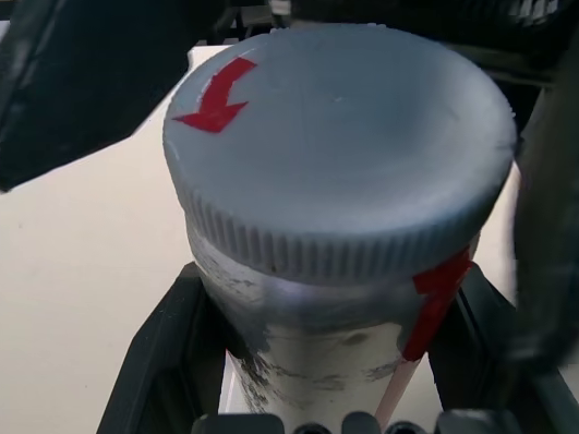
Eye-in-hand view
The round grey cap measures 6 cm across.
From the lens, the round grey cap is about 7 cm away.
